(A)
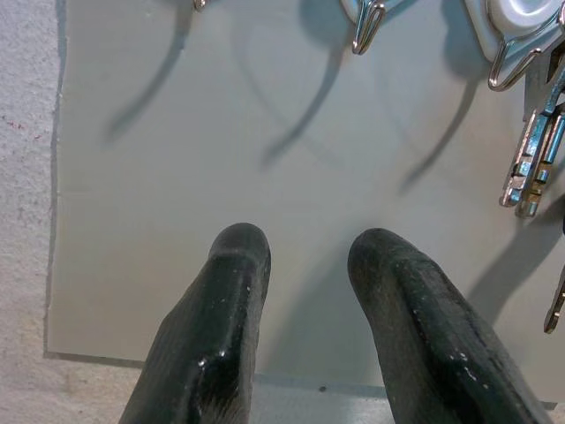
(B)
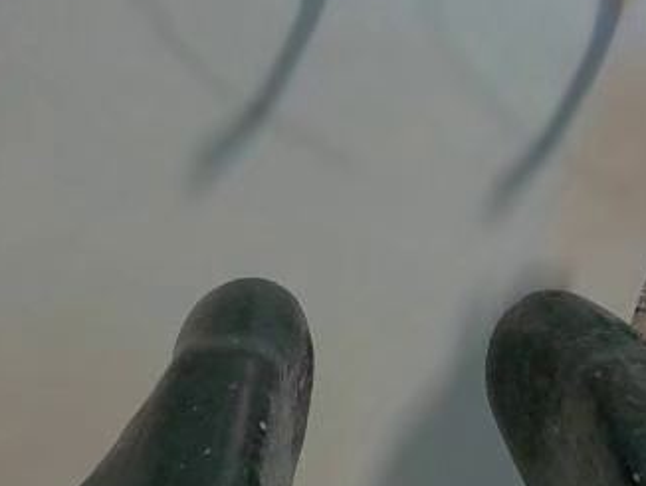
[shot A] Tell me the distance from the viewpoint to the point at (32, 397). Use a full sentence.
In camera coordinates, the point at (32, 397) has a depth of 17.6 centimetres.
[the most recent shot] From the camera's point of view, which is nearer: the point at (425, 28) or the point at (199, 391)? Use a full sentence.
Checking the point at (425, 28) against the point at (199, 391), the one with less depth is the point at (199, 391).
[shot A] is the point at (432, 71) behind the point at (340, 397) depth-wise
Nope
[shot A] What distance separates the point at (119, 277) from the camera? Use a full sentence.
The estimated depth of the point at (119, 277) from the camera is 16.0 centimetres.
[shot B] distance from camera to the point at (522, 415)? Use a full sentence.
The estimated depth of the point at (522, 415) from the camera is 9.2 centimetres.
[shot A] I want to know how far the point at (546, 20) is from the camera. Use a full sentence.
The z-distance from the camera to the point at (546, 20) is 14.4 centimetres.
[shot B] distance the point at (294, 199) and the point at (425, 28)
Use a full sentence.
From the point at (294, 199) to the point at (425, 28) it is 4.4 centimetres.
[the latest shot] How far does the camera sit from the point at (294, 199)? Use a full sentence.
As far as I can tell, the point at (294, 199) is 17.0 centimetres from the camera.
